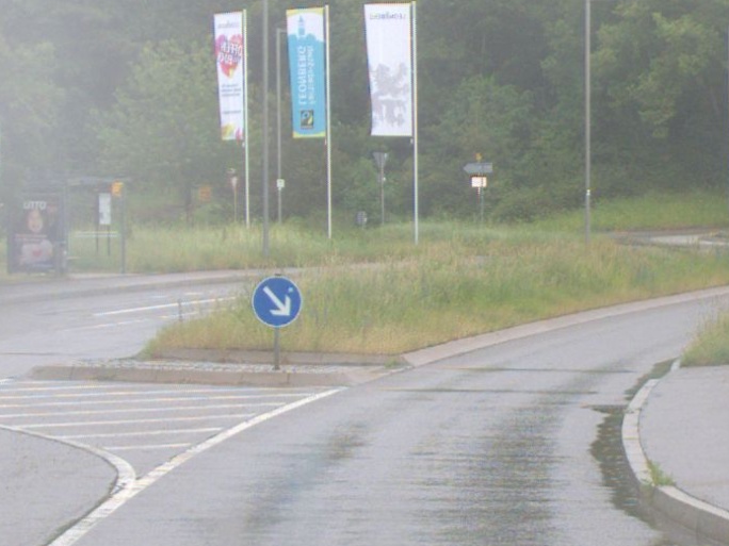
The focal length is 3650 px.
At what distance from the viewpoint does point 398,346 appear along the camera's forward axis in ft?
165

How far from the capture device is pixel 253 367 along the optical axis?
42.5 metres

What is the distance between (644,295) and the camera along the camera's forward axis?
7678 cm

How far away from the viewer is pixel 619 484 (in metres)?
25.6

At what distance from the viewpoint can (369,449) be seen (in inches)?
1696

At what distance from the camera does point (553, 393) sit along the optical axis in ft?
142

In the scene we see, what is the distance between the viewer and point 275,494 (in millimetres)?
43134

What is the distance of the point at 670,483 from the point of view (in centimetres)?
2384

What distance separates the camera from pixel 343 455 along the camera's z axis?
43.1 meters
